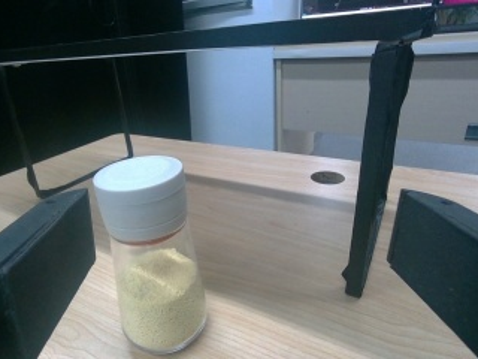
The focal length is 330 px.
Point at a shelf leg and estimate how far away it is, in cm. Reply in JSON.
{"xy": [372, 165], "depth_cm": 26.1}
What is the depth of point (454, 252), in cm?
7.6
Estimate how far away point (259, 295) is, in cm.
32.9
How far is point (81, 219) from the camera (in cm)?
8.8
